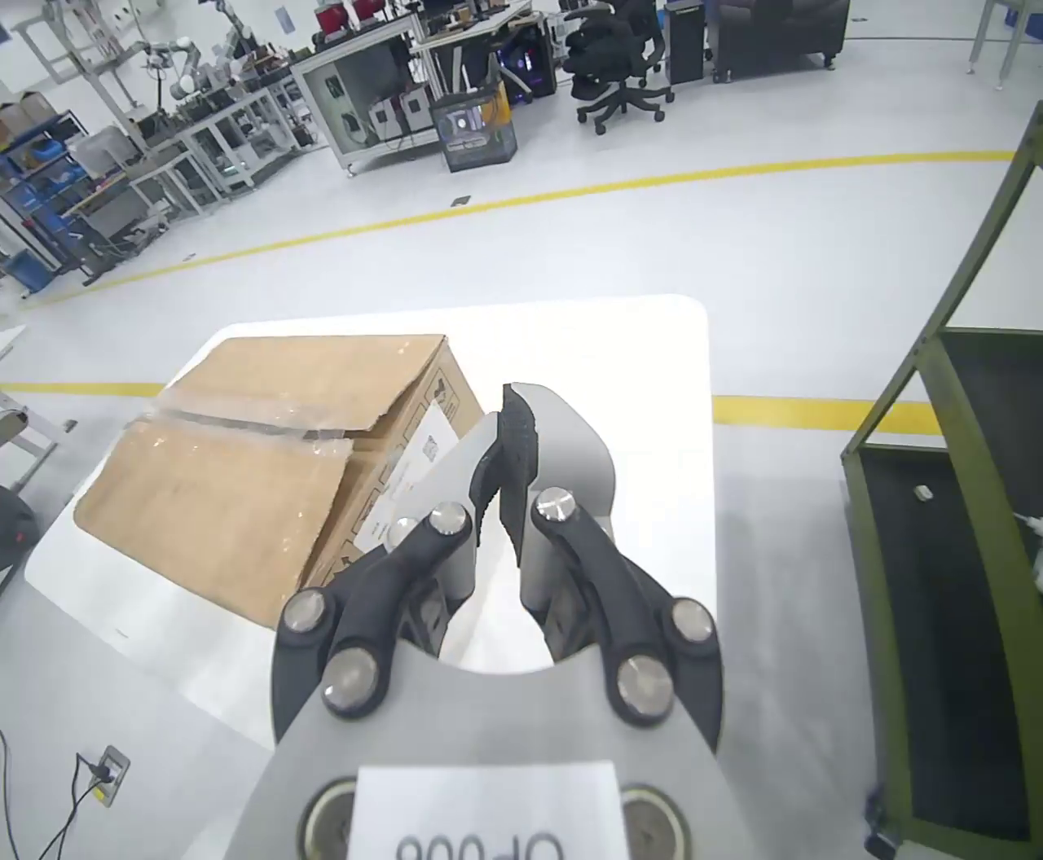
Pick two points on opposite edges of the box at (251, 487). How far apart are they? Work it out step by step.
True size ≈ 23.6 cm
Edge pixels: (177, 582), (372, 335)
Apparent size = √((372 - 177)² + (582 - 335)²) = 315 px
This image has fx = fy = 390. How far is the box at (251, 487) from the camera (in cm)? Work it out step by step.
Distance from the camera = focal length × true size / apparent size = 390 × 23.6 / 315 = 29.2 cm
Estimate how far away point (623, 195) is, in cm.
195.9
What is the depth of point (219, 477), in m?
0.30
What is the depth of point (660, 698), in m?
0.05
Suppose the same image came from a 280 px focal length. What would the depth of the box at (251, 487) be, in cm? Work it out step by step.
Distance from the camera = focal length × true size / apparent size = 280 × 23.6 / 315 = 21.0 cm
